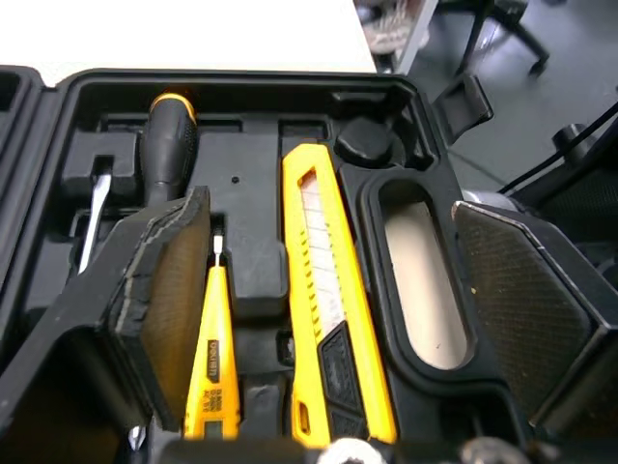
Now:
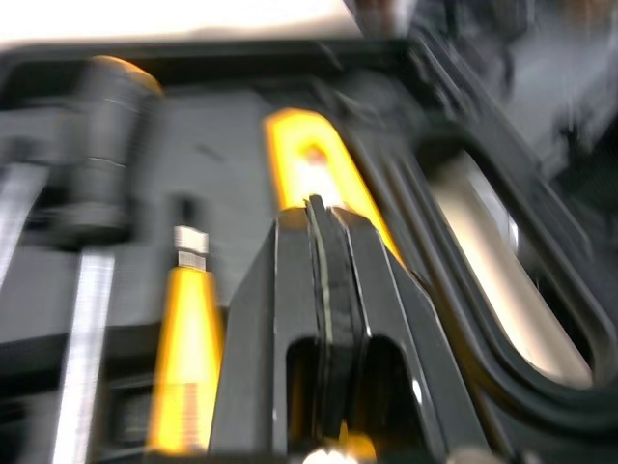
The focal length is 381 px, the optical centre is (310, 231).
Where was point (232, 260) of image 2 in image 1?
[234, 262]
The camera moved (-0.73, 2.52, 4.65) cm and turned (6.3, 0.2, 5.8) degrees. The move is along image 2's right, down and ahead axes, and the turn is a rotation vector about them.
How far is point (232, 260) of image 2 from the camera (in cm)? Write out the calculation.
In image 1: (234, 262)
Lens distortion: small
Corrected for the turn = (234, 262) rotated by (-6.3, -0.2, -5.8) degrees = (237, 312)
Disparity in y = 312 - 260 = 52 px
Pixels from centre = 312 - 231 = 81 px
Depth = (focal length * move down - pixels from centre * move ahead) / disparity = (381 * 2.52 - 81 * 4.65) / 52 = (960.12 - 376.65) / 52 = 583.47 / 52 = 11.2 cm
